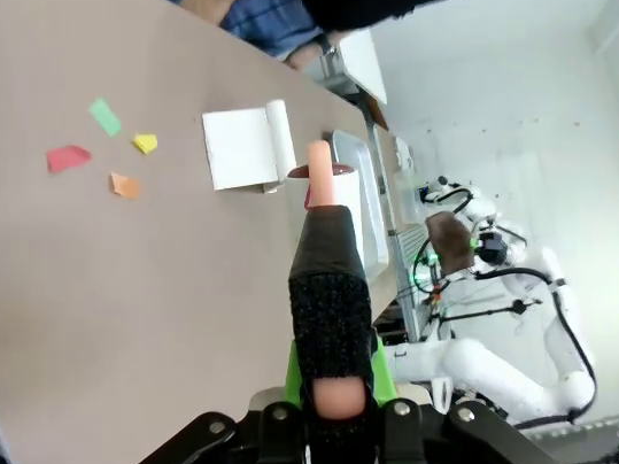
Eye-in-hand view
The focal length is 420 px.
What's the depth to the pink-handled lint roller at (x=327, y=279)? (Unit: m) 0.101
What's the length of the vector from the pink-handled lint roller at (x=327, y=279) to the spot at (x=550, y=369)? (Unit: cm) 417.1
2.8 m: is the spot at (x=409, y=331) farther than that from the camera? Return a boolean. False
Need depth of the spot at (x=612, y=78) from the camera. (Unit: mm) 2807
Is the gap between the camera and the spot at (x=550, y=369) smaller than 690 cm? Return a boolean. True
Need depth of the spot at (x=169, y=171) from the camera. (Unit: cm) 44.8
